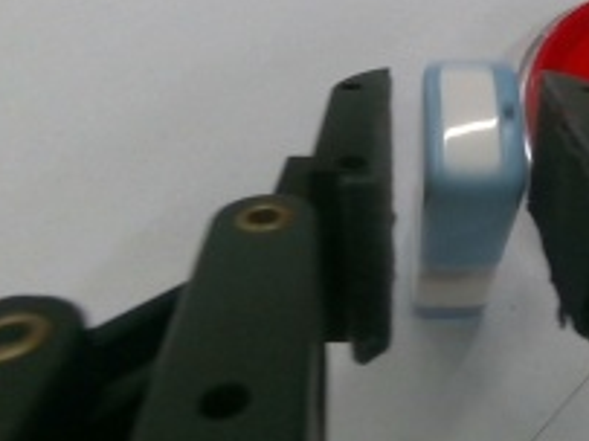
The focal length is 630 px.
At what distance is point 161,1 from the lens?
7.26 inches

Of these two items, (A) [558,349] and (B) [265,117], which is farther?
(B) [265,117]

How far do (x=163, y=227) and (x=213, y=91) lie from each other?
0.04m

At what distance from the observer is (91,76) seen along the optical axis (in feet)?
0.58

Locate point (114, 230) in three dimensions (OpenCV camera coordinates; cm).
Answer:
(-4.0, 0.2, 15.5)

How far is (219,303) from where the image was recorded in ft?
0.21

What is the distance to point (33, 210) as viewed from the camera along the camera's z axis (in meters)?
0.16

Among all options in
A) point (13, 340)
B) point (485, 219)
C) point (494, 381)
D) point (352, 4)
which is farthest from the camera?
point (352, 4)

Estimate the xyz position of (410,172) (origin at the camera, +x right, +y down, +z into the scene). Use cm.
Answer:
(2.8, -1.2, 14.9)

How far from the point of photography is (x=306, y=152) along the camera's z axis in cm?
15.7

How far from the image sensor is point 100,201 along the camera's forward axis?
0.522 ft

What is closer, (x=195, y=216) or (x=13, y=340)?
(x=13, y=340)

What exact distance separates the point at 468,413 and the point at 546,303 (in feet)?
0.10

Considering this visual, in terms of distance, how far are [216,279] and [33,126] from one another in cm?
12.2

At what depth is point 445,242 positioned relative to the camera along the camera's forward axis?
0.10 m

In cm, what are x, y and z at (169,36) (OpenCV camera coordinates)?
(-3.3, -5.0, 17.9)

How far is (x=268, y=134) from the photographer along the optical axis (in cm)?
16.1

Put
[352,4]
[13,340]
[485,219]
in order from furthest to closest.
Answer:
[352,4], [485,219], [13,340]

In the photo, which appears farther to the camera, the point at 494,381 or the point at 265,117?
the point at 265,117

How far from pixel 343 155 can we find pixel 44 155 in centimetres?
10.6

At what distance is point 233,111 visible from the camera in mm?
165

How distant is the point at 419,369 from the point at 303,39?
3.68 inches

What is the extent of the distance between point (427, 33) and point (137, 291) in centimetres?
9.8
